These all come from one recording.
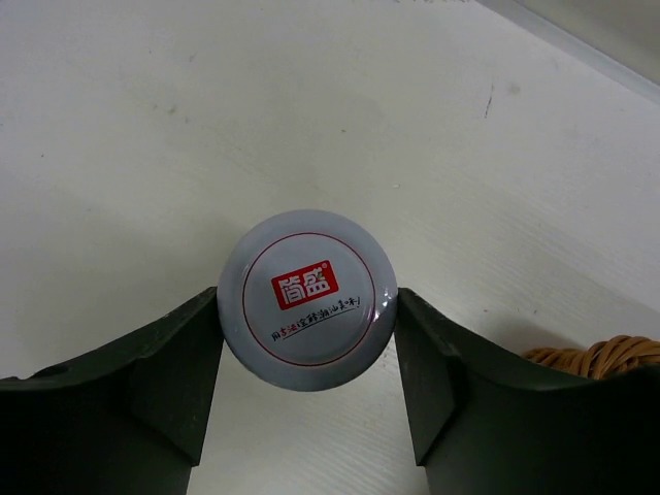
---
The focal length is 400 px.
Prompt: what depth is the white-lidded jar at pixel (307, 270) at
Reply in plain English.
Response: Estimated at 135 mm.

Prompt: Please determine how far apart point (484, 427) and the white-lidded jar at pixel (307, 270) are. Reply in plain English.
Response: My estimate is 81 mm.

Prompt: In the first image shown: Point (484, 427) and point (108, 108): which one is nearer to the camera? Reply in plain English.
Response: Going with point (484, 427).

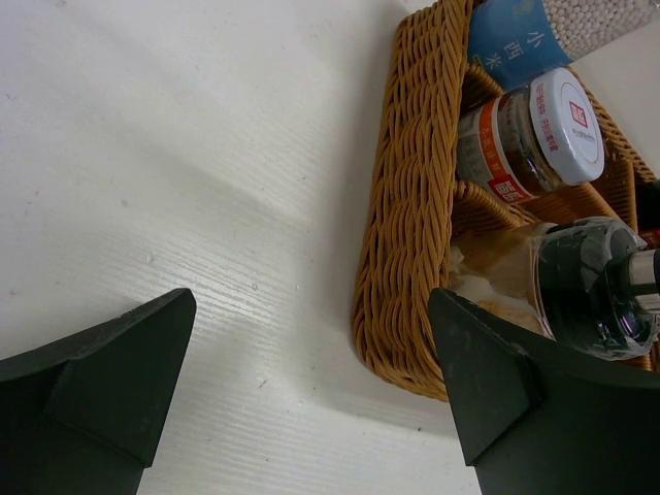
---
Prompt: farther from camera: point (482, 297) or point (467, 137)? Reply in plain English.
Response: Looks like point (467, 137).

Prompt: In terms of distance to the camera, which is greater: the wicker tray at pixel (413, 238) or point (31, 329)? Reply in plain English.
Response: The wicker tray at pixel (413, 238), I'd say.

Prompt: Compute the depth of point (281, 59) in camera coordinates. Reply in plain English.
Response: I'd estimate 230 mm.

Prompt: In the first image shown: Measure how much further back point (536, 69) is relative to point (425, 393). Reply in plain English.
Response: Depth difference is 167 mm.

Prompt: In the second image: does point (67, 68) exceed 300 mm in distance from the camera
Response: Nope

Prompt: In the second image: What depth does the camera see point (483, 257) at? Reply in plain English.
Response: The depth is 202 mm.

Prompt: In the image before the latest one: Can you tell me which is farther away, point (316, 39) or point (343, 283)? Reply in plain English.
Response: It's point (316, 39).

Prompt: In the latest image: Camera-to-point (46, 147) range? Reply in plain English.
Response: I'd estimate 153 mm.

